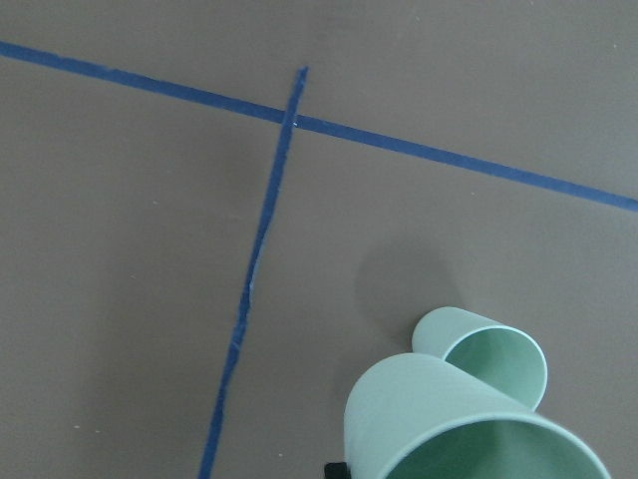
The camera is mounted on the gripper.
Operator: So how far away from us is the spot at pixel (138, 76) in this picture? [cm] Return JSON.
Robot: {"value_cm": 32.9}
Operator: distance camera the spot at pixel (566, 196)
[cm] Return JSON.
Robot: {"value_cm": 38.1}
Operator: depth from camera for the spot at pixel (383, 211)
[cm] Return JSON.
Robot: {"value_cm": 36.4}
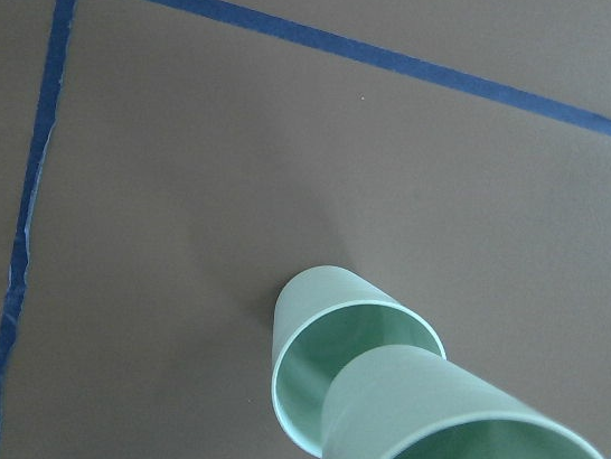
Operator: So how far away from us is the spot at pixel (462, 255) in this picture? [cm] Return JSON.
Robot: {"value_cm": 30.5}
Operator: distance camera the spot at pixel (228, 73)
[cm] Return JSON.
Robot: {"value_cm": 26.0}
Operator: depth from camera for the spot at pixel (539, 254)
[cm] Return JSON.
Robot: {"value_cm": 31.4}
